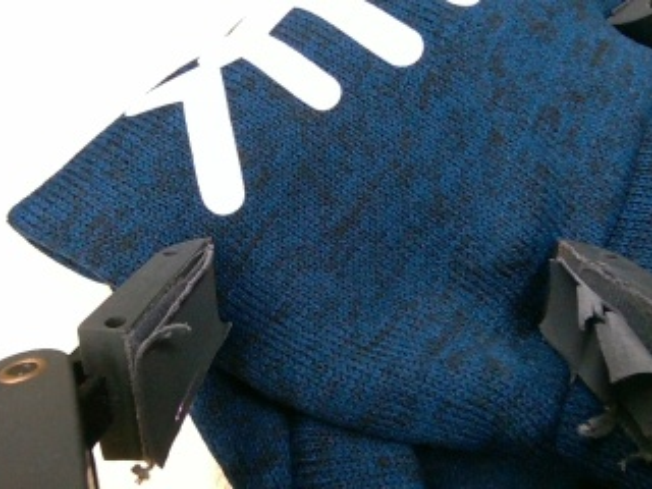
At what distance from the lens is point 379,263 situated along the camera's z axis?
11.6 cm

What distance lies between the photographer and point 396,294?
10.8cm

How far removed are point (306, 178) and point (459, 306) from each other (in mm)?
53

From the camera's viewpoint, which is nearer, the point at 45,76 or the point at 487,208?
the point at 487,208

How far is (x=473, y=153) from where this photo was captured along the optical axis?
0.126 metres

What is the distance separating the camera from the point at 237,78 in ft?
0.433

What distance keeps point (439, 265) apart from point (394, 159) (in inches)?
1.26

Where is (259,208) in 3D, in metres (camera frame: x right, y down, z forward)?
(-0.017, -0.009, 0.118)

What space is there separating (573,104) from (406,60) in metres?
0.053

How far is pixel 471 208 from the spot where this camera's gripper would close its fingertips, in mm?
31

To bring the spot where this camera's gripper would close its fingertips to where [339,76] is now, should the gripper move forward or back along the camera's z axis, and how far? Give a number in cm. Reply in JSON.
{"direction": "forward", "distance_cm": 2.1}

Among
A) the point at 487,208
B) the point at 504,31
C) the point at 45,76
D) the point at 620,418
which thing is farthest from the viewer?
the point at 45,76

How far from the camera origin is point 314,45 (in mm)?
138

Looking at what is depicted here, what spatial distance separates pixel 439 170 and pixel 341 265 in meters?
0.039

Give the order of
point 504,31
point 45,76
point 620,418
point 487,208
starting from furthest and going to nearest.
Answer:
point 45,76 > point 504,31 > point 487,208 > point 620,418

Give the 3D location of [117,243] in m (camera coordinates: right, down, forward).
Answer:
(-0.046, 0.000, 0.098)

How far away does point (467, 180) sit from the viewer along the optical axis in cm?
12.2

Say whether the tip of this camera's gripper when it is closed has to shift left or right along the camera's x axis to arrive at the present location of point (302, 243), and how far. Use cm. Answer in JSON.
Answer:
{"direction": "left", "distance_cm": 2.0}

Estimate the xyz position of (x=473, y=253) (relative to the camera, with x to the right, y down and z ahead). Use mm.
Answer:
(39, 2, 114)

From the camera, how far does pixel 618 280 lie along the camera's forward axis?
74 millimetres

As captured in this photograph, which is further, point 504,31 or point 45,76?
point 45,76

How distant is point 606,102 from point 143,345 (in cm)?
14.3

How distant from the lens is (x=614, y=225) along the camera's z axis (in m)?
0.103

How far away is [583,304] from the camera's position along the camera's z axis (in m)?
0.081

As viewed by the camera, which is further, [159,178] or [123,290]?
[159,178]

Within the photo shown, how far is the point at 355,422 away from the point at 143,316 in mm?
46

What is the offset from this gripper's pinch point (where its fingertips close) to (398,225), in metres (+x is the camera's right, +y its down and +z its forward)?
(0.005, -0.013, 0.005)
